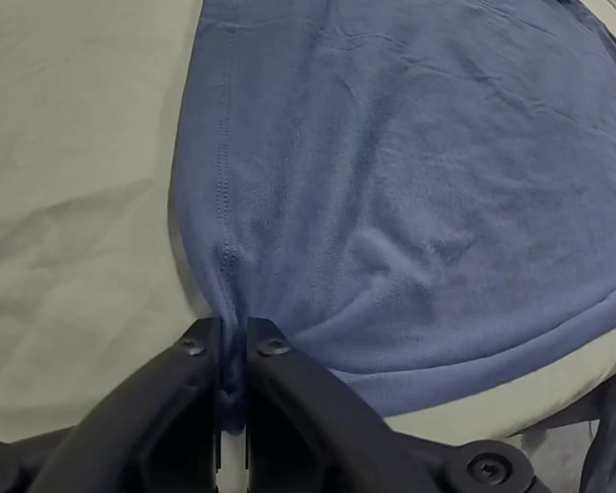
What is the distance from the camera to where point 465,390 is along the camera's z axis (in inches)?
5.12

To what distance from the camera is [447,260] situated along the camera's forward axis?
0.560 ft

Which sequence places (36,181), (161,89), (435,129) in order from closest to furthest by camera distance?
(36,181) → (161,89) → (435,129)

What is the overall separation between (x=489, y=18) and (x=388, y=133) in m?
0.222

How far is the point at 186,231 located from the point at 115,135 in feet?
0.171

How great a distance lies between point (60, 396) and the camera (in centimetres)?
11.0

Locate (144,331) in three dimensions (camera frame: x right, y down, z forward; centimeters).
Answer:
(-5.8, 3.4, 12.2)

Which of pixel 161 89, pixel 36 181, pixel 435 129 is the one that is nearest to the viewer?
pixel 36 181

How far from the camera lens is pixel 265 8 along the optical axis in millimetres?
184

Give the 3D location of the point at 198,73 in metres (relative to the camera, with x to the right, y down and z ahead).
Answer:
(-0.052, -0.084, 0.153)

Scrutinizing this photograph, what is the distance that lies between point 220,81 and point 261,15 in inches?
2.52

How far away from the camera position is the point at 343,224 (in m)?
0.157

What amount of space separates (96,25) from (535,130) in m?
0.295

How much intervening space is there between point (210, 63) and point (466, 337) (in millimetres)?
170

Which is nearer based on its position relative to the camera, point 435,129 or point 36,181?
point 36,181

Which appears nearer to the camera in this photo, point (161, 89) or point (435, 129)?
point (161, 89)

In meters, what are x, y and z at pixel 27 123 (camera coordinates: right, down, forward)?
(-0.123, -0.049, 0.116)

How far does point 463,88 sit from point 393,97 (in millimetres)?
63

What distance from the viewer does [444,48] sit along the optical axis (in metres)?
0.222

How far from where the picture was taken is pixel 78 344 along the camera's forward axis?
11.4 centimetres

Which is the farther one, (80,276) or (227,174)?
(227,174)

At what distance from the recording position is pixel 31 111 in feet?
0.388

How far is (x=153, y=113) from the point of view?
0.454ft
